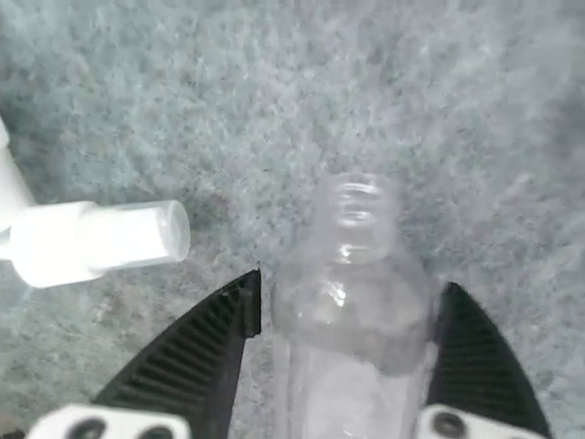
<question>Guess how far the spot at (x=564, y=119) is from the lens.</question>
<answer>4.5 inches</answer>
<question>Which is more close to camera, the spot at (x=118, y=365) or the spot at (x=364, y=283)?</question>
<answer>the spot at (x=364, y=283)</answer>
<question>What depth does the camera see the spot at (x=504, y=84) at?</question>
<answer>4.4 inches</answer>
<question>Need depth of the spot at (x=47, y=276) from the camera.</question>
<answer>4.4 inches</answer>
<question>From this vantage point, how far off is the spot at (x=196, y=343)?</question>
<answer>3.9 inches</answer>
